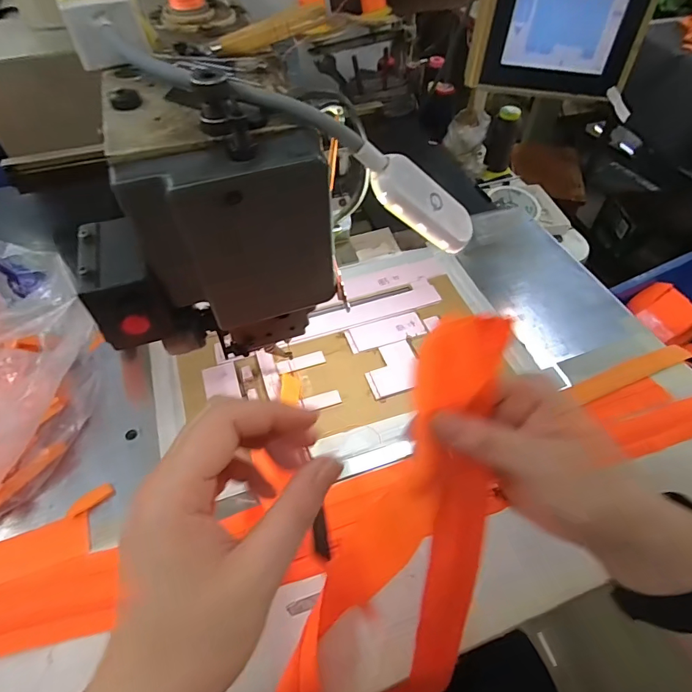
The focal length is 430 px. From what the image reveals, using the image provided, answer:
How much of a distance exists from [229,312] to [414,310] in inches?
9.51

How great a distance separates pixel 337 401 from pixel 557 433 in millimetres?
218

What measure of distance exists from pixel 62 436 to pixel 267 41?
33.5 centimetres

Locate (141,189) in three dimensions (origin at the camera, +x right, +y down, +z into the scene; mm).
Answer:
(-98, -75, 204)

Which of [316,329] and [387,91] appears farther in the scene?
[387,91]

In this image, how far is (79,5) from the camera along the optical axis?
237 millimetres

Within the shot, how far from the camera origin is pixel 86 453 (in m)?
0.380

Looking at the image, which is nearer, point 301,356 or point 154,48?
point 154,48

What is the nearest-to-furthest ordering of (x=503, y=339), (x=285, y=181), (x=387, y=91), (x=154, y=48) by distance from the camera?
(x=503, y=339) → (x=285, y=181) → (x=154, y=48) → (x=387, y=91)

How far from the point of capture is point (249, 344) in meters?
0.321

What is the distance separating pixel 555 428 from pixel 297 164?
0.582ft

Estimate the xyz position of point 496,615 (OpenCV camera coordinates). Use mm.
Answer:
(102, 183, 289)

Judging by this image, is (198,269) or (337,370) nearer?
(198,269)

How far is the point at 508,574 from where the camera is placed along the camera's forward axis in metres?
0.301

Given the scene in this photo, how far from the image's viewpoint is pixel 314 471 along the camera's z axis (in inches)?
6.80

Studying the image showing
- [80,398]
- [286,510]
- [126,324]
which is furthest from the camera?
[80,398]

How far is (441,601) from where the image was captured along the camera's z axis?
9.52 inches

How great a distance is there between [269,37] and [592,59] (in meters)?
0.394

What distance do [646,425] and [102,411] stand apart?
0.485 m

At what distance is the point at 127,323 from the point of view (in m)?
0.240

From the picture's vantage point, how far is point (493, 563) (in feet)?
0.990

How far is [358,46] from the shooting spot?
3.012 feet

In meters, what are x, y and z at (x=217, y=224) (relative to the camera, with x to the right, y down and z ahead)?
(-0.065, -0.061, 0.215)
